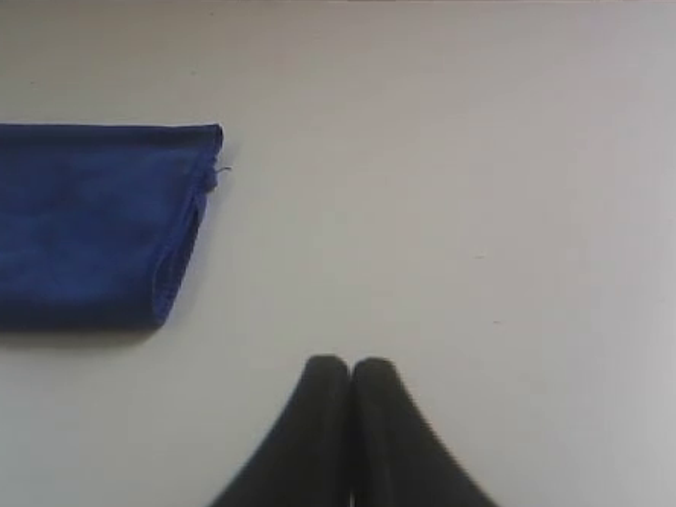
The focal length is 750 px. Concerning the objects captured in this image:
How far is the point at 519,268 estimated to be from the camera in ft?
1.23

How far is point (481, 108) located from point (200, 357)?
27.3cm

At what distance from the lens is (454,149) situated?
46.7cm

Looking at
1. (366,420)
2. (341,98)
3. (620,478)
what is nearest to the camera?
(366,420)

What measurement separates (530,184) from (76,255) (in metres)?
0.25

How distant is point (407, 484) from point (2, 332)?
0.32 meters

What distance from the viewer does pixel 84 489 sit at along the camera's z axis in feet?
0.95

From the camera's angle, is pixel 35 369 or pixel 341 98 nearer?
pixel 35 369

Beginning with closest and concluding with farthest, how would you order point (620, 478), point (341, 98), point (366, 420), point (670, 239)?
point (366, 420) → point (620, 478) → point (670, 239) → point (341, 98)

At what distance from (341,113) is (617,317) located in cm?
24.2

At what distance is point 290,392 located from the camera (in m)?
0.32

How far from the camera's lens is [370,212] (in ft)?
1.38

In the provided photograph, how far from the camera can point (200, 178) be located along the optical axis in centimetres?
42.5

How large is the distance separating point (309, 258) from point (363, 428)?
296mm

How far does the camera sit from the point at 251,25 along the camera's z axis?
64.3 centimetres

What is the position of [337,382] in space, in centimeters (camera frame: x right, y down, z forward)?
(0.0, 1.8, 10.6)

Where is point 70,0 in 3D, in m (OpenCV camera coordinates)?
(-0.253, -0.240, 0.708)

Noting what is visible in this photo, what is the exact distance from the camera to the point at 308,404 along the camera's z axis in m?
0.10

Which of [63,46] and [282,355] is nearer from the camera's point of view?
[282,355]

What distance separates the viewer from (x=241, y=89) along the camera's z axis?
547mm

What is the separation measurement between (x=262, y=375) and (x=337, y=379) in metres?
0.23

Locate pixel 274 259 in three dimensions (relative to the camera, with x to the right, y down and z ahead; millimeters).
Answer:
(-33, 3, 390)
